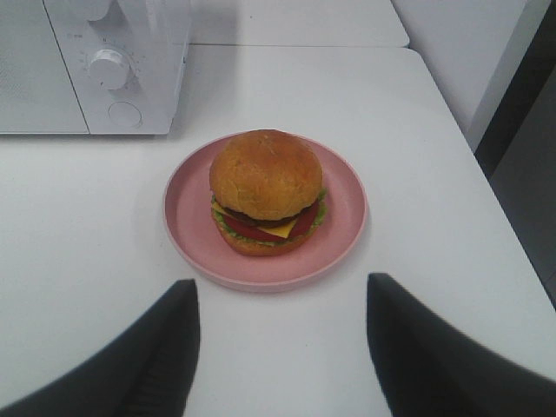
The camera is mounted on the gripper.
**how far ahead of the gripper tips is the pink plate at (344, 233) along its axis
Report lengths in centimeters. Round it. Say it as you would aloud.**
Twenty-nine centimetres.

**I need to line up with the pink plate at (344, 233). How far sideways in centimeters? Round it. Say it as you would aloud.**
Seven centimetres right.

